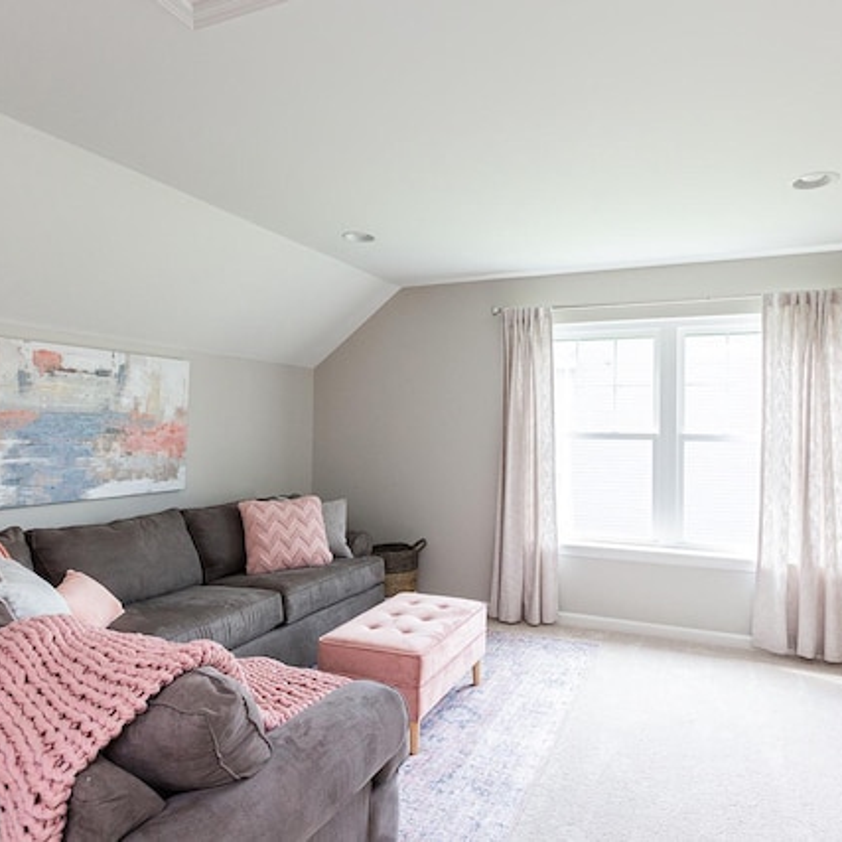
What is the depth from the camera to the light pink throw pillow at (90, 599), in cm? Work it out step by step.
Edge pixels: (62, 578), (116, 620)
True size across the view ≈ 28.7 cm
Size in the image = √((116 − 62)² + (620 − 578)²) = 68 px
Focal length ≈ 600 px
Distance = focal length × true size / size in the image = 600 × 28.7 / 68 = 253.2 cm
